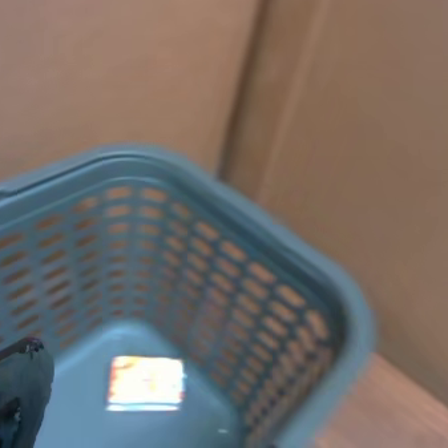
Say whether the arm needs to shift left or right to align with the basket at x=108, y=255.
A: left
B: right
=> A: left
Would moving the gripper 520 mm in its pointing direction leave it still before the basket at x=108, y=255?
A: No
B: Yes
=> A: No
